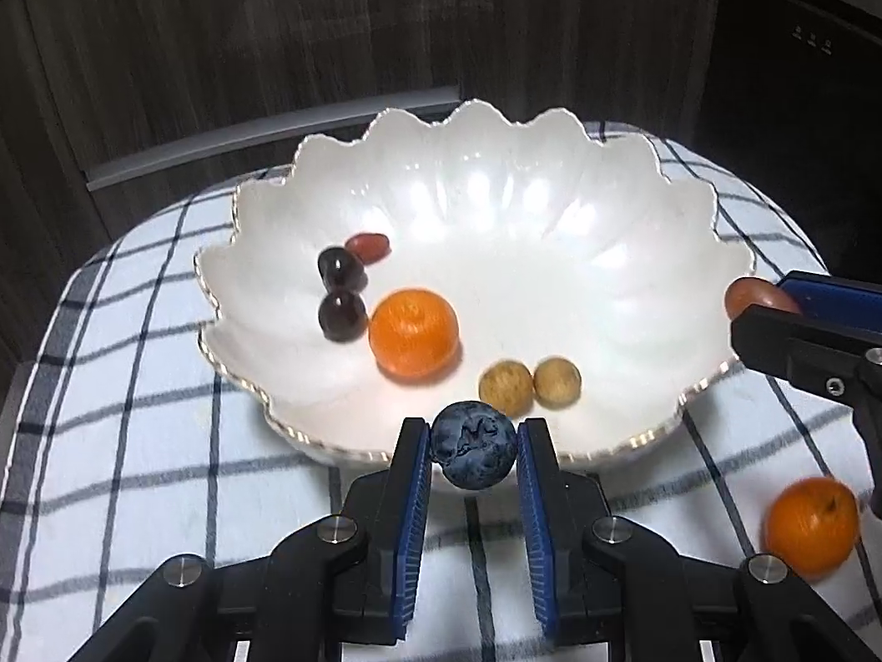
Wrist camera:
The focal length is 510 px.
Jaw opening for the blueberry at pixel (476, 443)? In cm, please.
2 centimetres
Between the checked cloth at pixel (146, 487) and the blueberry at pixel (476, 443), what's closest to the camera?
the blueberry
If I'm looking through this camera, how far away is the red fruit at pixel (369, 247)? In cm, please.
32 centimetres
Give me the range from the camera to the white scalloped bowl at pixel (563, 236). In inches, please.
13 inches
